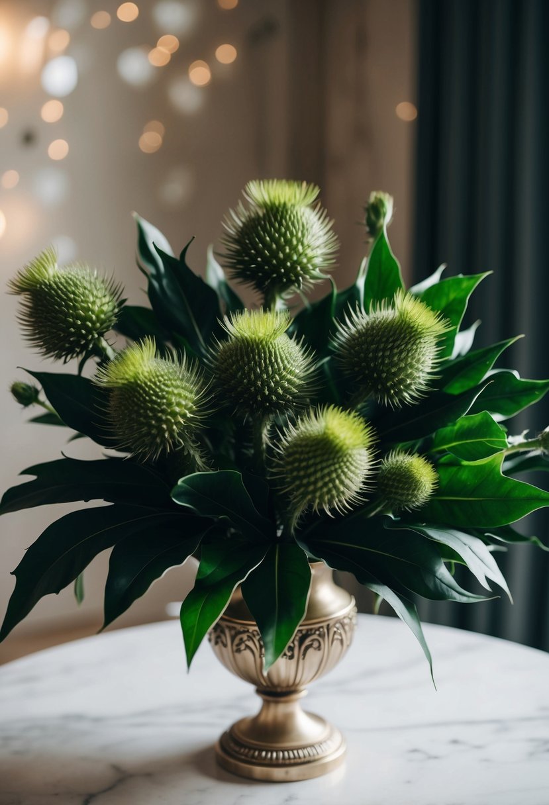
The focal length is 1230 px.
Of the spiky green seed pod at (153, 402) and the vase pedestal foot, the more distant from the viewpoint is the vase pedestal foot.
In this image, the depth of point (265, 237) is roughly 980 millimetres.
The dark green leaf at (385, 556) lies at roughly 934 millimetres from the camera.
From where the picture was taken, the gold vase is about 1024 millimetres away.
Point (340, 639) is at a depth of 1028 millimetres.
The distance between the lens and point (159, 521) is 972 millimetres.
